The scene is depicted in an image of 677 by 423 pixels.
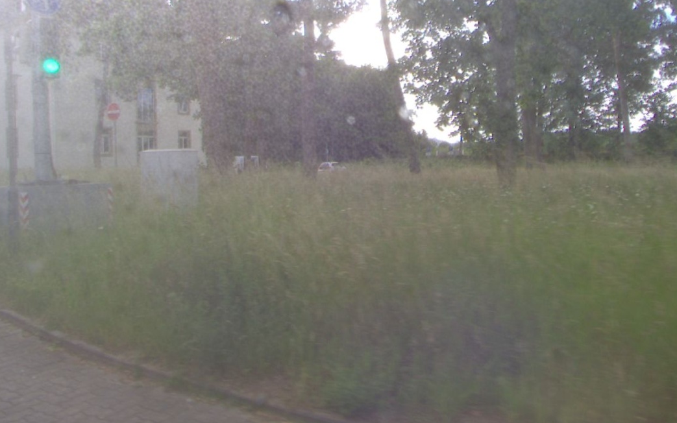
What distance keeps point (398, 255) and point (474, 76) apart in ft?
49.9

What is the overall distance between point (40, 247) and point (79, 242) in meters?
1.01

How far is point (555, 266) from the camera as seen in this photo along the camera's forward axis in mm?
3869

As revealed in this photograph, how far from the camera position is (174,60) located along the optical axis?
42.7 ft

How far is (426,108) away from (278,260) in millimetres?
14006

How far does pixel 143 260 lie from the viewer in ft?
18.9

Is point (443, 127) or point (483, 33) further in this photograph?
point (443, 127)

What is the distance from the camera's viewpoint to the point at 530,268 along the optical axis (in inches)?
158

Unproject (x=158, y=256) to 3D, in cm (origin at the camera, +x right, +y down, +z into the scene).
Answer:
(-152, 36, 549)

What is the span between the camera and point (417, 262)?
483cm

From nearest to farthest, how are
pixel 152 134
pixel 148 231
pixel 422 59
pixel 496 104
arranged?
1. pixel 148 231
2. pixel 422 59
3. pixel 496 104
4. pixel 152 134

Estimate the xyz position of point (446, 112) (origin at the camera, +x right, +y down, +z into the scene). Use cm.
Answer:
(338, -296, 1954)

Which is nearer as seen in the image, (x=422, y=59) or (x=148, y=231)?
(x=148, y=231)

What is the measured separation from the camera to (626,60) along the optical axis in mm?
40740

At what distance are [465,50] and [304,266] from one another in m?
14.7

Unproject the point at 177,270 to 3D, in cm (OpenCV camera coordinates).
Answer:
(-129, 45, 520)

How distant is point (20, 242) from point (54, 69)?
10.1 feet

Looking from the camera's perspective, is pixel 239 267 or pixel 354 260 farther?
pixel 239 267

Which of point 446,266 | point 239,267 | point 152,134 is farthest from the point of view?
point 152,134

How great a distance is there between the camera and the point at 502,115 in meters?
18.0

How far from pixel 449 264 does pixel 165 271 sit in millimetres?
2360

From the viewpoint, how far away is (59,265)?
6540 mm

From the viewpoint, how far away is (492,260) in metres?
4.11
